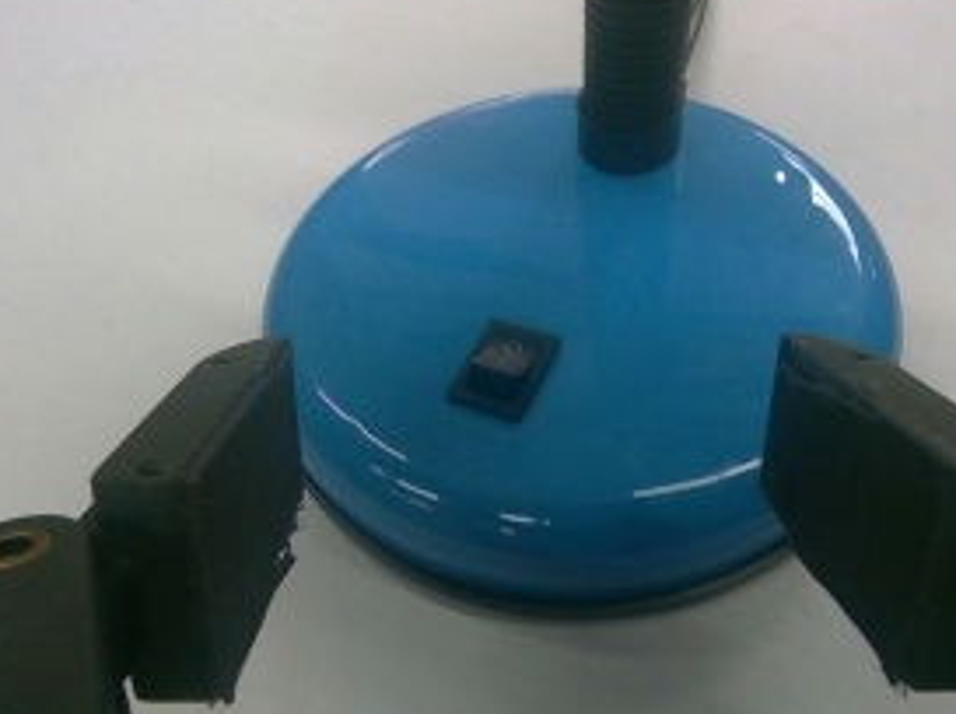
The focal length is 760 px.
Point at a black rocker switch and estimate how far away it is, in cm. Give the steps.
Pixel: (509, 362)
Edge pixels: (469, 351), (538, 386)
Span in the image = √((538 - 469)² + (386 - 351)²) = 77 px
Real span ≈ 1.5 cm
Distance = focal length × real span / span in the image = 760 × 1.5 / 77 = 14.8 cm
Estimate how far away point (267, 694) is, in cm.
14.0
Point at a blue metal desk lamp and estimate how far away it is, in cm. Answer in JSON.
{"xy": [555, 267], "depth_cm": 16.4}
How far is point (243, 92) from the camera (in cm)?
26.5
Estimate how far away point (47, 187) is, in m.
0.241
